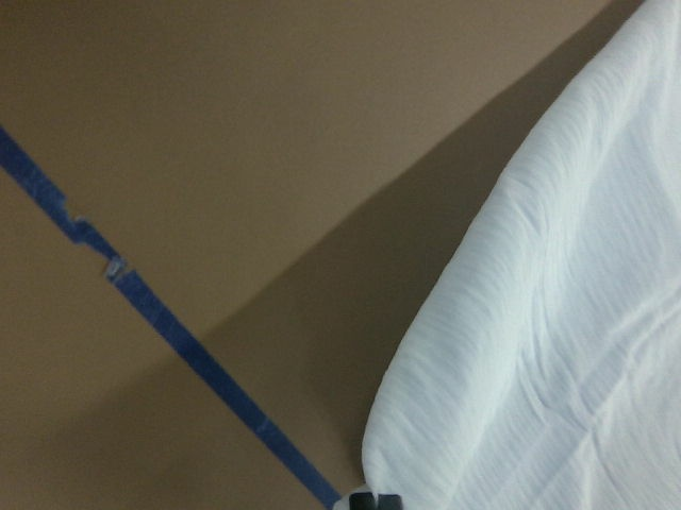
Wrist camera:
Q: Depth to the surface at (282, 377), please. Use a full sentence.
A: The depth of the surface at (282, 377) is 23.9 cm.
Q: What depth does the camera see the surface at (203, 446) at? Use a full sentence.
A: The camera is separated from the surface at (203, 446) by 23.1 cm.
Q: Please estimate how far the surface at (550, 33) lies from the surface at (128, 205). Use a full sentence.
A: A straight line from the surface at (550, 33) to the surface at (128, 205) would be 23.1 cm long.
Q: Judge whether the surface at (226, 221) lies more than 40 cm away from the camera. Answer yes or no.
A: No
